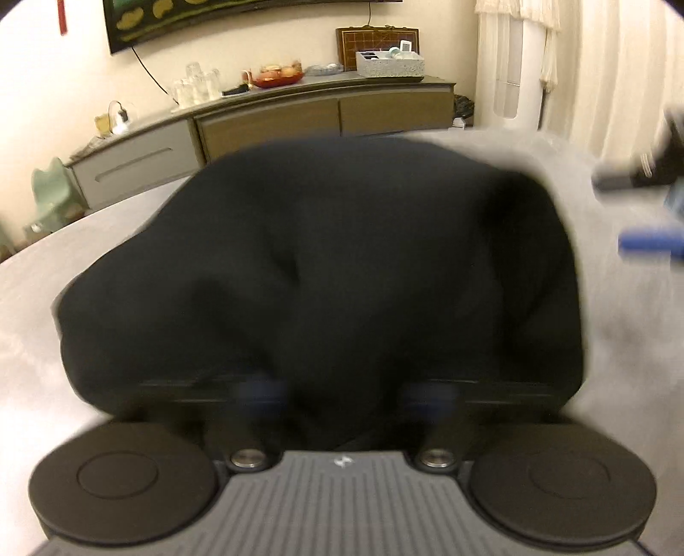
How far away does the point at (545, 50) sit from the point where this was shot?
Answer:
905 millimeters
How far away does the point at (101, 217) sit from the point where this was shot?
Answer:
331 millimeters
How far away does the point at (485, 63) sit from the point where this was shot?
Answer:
1090 millimeters
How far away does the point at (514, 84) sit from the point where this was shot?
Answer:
1074 millimeters
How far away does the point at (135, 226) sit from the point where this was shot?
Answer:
294 millimeters
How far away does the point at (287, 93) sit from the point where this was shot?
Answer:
1088 millimeters
